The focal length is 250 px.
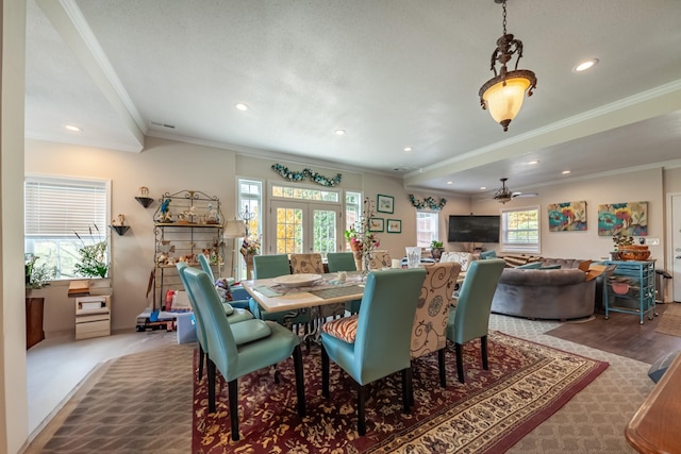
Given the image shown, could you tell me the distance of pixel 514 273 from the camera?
3719 millimetres

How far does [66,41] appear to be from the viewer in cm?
166

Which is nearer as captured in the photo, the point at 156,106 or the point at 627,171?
the point at 156,106

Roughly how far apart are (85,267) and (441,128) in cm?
503

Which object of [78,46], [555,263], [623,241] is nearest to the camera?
[78,46]

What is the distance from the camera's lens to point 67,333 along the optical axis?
3186 millimetres

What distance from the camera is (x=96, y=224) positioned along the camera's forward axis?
3.40 m

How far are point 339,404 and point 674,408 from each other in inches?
66.3

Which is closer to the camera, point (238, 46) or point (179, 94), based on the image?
point (238, 46)

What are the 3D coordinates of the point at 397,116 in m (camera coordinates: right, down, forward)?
(0.71, -1.38, 3.17)

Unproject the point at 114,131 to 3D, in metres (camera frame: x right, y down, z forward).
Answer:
(-2.63, -1.11, 2.96)

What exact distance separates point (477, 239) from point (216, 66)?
22.9ft

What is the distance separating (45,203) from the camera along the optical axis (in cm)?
319

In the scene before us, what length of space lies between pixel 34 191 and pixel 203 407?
3549 mm

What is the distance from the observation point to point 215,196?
4.05m

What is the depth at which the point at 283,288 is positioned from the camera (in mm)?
2111

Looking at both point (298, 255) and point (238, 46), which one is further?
point (298, 255)

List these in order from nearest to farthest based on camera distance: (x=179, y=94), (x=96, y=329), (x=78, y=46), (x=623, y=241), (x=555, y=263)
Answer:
(x=78, y=46) → (x=179, y=94) → (x=96, y=329) → (x=623, y=241) → (x=555, y=263)

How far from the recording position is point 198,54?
2068 millimetres

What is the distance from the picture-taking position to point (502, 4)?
1.61m

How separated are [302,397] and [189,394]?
0.96 meters

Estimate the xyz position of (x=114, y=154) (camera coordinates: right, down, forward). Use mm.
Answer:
(-3062, -980, 3443)

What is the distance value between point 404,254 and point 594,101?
166 inches
